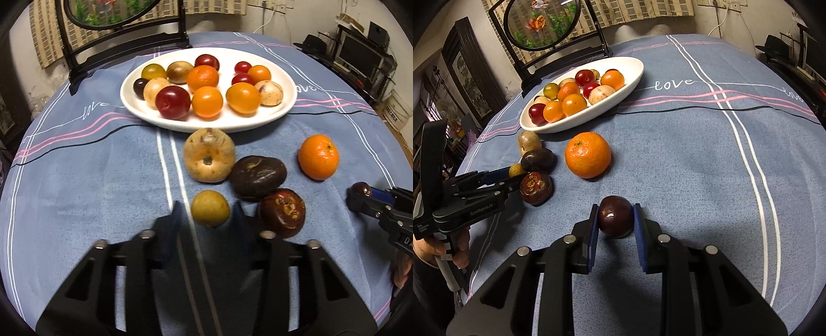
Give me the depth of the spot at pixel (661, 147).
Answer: approx. 15.4 cm
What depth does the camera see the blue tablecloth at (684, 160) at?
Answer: approx. 13.9 cm
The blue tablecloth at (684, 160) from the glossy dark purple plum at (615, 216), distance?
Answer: approx. 8.3 cm
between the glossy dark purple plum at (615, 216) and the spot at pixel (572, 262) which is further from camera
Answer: the glossy dark purple plum at (615, 216)
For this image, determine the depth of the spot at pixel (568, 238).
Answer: approx. 7.6 cm
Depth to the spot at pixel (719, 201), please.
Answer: approx. 10.7 cm
